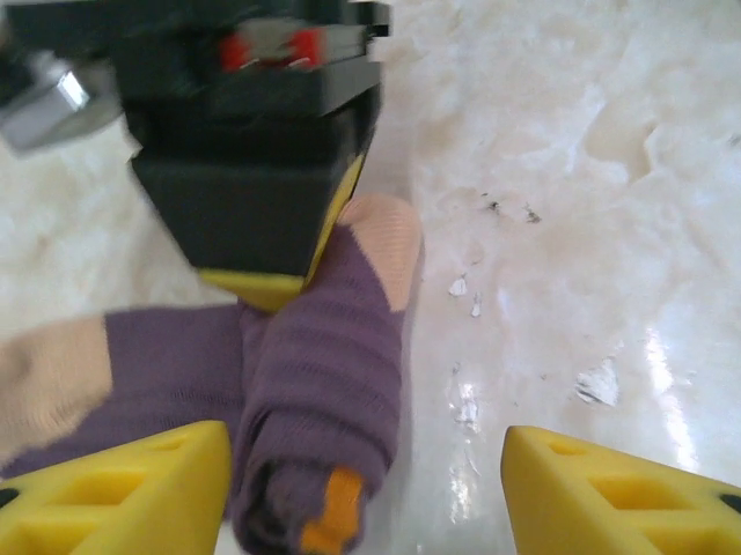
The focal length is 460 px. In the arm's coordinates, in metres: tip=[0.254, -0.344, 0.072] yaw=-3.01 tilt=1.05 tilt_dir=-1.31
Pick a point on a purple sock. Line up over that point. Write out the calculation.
Purple sock: at (330, 382)
Going straight down, the gripper lands at: (380, 464)
Gap right in the picture ≈ -0.011 m
Gap up in the picture ≈ 0.019 m
Picture right, in the arm's axes = (cos(yaw), sin(yaw)) = (cos(-3.01), sin(-3.01)) = (-0.991, -0.131)
Picture up, in the arm's axes = (-sin(yaw), cos(yaw)) = (0.131, -0.991)
Move = gap right × picture right + gap up × picture up = -0.011 × (-0.991, -0.131) + 0.019 × (0.131, -0.991) = (0.013, -0.017) m
New position = tip + move = (0.254, -0.344) + (0.013, -0.017) = (0.267, -0.361) m
Length of the move = √(0.013² + (-0.017)²) = 0.021 m
Lined up before moving (within 0.02 m)? 0.021 ≥ 0.02, so no
